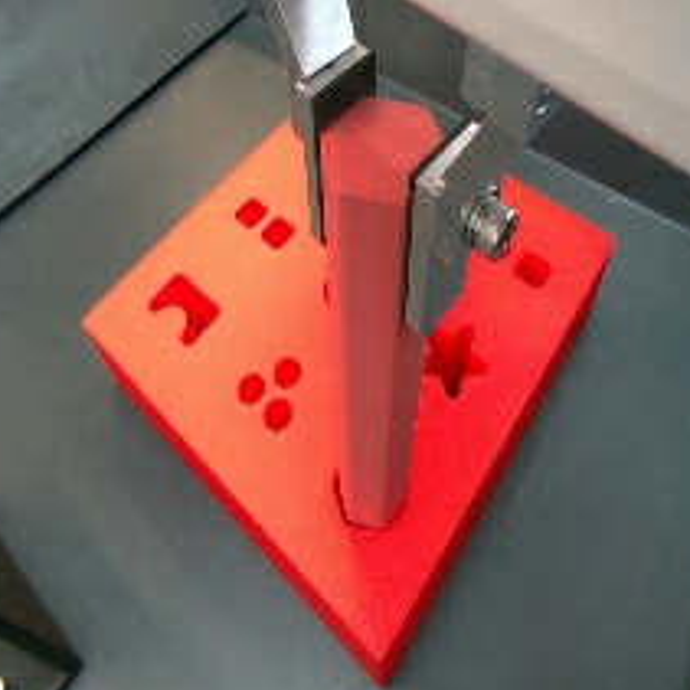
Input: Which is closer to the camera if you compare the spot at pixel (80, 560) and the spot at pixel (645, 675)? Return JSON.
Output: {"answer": "spot at pixel (645, 675)"}
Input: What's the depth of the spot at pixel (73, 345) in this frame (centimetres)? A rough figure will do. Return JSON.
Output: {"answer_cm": 36}
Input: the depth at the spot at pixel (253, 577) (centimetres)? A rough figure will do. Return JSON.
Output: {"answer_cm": 28}
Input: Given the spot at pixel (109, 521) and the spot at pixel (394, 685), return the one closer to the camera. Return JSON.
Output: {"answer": "spot at pixel (394, 685)"}
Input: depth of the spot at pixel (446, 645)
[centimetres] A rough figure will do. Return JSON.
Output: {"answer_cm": 25}
